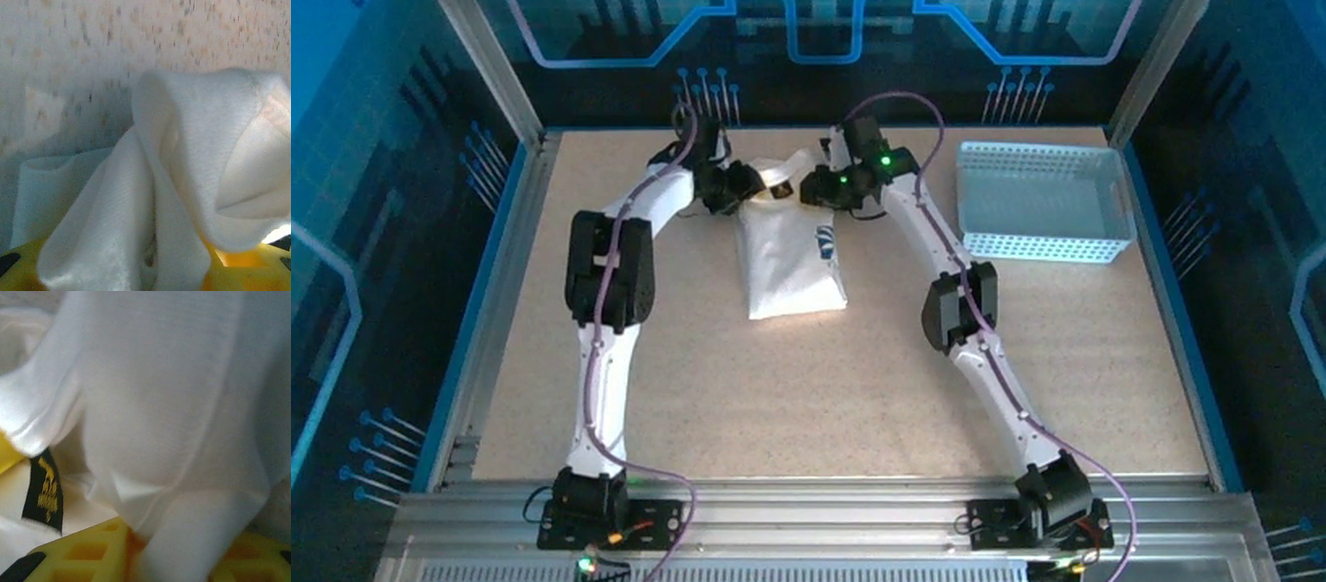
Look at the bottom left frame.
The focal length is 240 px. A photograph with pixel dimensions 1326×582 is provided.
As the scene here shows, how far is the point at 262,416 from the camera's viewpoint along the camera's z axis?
0.248ft

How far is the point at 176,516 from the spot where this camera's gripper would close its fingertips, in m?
0.034

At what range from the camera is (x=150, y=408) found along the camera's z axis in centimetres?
7.4

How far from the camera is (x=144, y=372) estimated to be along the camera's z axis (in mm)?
76

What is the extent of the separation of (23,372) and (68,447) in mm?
45

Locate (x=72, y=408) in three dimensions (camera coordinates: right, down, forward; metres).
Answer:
(-0.028, -0.011, 0.092)

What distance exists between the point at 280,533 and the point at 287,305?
2.89 inches

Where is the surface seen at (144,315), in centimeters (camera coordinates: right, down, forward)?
(0.0, -3.9, 7.7)

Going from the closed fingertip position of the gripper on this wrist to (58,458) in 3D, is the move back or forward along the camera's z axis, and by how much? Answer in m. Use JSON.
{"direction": "forward", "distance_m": 0.039}

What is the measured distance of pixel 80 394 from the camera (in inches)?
3.44

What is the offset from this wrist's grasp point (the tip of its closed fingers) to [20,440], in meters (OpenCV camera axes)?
(-0.057, -0.034, 0.005)

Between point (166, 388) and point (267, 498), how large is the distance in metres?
0.048

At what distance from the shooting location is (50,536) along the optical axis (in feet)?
0.452

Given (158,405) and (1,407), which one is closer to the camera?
(158,405)

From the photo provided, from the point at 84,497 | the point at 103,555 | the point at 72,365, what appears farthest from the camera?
the point at 84,497

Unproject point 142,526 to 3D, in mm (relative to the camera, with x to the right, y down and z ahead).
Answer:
(-1, 27, 72)

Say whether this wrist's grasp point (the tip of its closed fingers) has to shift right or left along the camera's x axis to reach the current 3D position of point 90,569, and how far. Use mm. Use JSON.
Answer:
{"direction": "left", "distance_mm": 20}

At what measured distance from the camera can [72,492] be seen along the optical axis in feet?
0.418

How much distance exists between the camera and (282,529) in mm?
74

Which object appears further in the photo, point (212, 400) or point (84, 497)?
point (84, 497)

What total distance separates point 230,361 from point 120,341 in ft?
0.118

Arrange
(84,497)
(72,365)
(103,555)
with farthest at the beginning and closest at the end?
(84,497) > (72,365) > (103,555)

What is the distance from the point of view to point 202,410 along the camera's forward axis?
2.75 inches

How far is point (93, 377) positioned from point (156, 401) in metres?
0.025

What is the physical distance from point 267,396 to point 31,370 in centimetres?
8.8

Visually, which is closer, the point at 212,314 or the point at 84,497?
the point at 212,314

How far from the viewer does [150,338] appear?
0.076 m
